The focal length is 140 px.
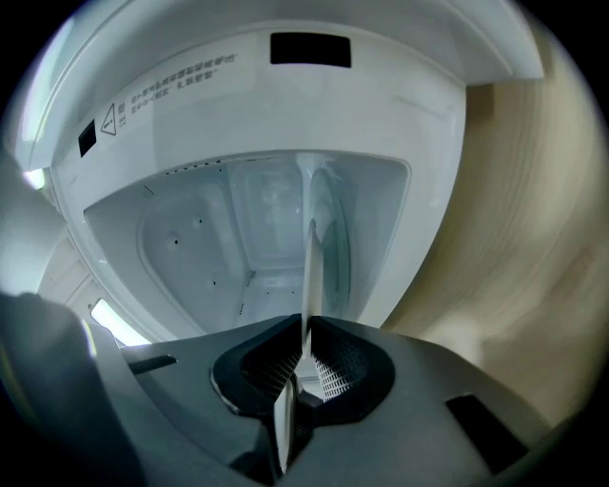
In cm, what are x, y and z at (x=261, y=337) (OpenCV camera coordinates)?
(-2.4, 5.1, 6.9)

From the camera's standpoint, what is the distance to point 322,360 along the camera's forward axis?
89mm

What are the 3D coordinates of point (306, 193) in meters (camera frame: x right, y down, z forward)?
(0.004, -0.108, 0.298)

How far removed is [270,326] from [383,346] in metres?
0.07

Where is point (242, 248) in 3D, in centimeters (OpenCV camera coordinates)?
(-16.0, 1.3, 34.9)

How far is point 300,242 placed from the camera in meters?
0.38

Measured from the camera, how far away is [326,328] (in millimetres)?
84

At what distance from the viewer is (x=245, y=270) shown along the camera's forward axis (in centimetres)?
36.8

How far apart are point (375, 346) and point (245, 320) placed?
32.4cm

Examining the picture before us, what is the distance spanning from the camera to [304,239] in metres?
0.37

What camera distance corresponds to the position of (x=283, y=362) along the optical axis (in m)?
0.08

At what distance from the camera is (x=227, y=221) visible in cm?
28.1

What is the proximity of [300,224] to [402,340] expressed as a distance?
31.0 centimetres

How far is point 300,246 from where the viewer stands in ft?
1.25

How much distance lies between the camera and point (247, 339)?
65mm
